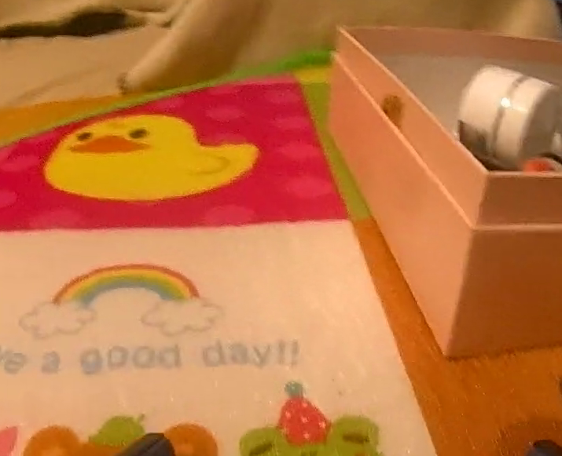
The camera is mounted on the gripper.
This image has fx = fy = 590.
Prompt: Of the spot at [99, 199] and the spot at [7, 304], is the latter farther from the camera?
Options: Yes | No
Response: No

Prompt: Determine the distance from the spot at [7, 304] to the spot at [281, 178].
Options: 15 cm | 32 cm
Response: 15 cm

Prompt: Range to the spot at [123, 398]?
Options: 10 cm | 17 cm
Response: 17 cm

